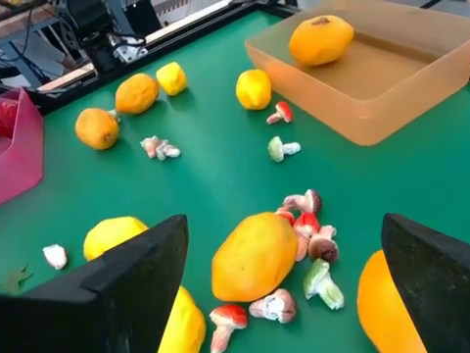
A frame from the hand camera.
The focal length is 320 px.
Q: Are you pointing at the yellow-orange oval fruit near (256, 254) closely enough that the miss is under 0.05 metres? (Y/N)
A: N.
